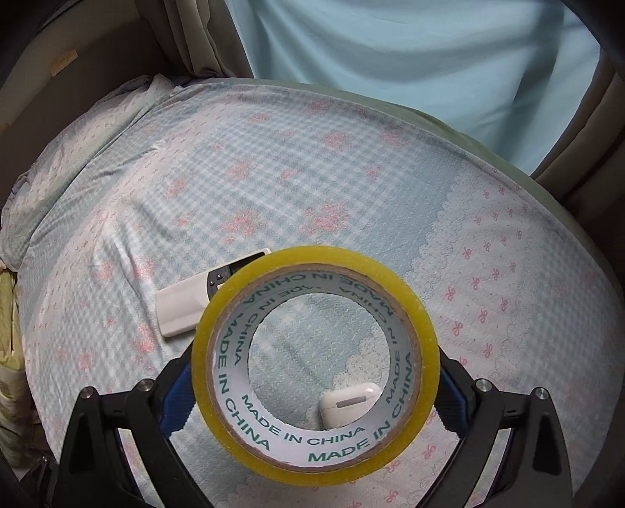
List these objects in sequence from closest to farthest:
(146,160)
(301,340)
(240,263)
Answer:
1. (301,340)
2. (240,263)
3. (146,160)

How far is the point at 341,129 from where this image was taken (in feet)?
1.18

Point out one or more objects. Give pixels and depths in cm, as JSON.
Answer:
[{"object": "tape roll", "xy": [314, 365], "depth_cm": 21.8}]

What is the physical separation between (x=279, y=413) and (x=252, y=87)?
0.66 m

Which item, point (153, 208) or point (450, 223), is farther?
point (153, 208)

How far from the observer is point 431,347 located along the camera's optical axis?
0.248ft

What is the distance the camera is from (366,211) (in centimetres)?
28.4

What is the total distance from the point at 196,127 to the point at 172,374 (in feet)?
1.77

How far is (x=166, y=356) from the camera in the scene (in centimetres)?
22.9

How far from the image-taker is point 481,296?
22.4 centimetres

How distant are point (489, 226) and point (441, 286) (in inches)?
5.09

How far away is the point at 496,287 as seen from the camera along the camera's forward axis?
0.22m

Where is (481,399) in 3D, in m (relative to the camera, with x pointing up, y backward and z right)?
(-0.045, -0.057, 0.057)

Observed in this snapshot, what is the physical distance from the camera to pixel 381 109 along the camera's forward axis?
38.0 cm

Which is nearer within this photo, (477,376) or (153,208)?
(477,376)

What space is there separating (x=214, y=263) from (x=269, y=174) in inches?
6.02

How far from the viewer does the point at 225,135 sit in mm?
387

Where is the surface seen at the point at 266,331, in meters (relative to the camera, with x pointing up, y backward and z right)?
(-0.065, -0.237, -0.048)
